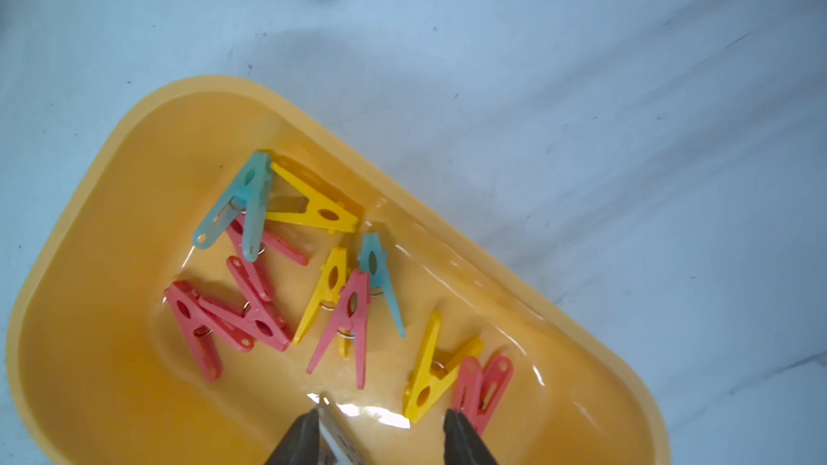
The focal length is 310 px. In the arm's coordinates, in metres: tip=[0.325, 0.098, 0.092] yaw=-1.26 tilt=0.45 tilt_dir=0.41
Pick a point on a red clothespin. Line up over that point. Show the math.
Red clothespin: at (480, 388)
Spot straight below the gripper: (392, 347)
Offset right in the image ≈ 0.047 m
Offset up in the image ≈ -0.016 m
Image right, in the arm's axes = (cos(yaw), sin(yaw)) = (cos(-1.26), sin(-1.26)) = (0.306, -0.952)
Image up, in the arm's axes = (-sin(yaw), cos(yaw)) = (0.952, 0.306)
Move = offset right × image right + offset up × image up = 0.047 × (0.306, -0.952) + (-0.016) × (0.952, 0.306) = (-0.001, -0.050) m
New position = tip + move = (0.325, 0.098) + (-0.001, -0.050) = (0.324, 0.048) m
Distance to move = √((-0.001)² + (-0.050)²) = 0.050 m
Lined up to begin with (within 0.02 m)? 0.050 ≥ 0.02, so no
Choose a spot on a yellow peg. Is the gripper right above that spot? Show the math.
Yellow peg: at (431, 380)
Spot straight below the gripper: (392, 347)
Offset right in the image ≈ 0.021 m
Offset up in the image ≈ -0.013 m
Image right, in the arm's axes = (cos(yaw), sin(yaw)) = (cos(-1.26), sin(-1.26)) = (0.306, -0.952)
Image up, in the arm's axes = (-sin(yaw), cos(yaw)) = (0.952, 0.306)
Move = offset right × image right + offset up × image up = 0.021 × (0.306, -0.952) + (-0.013) × (0.952, 0.306) = (-0.006, -0.024) m
New position = tip + move = (0.325, 0.098) + (-0.006, -0.024) = (0.319, 0.074) m
Distance to move = √((-0.006)² + (-0.024)²) = 0.025 m
Lined up (within 0.02 m)? 0.025 ≥ 0.02, so no
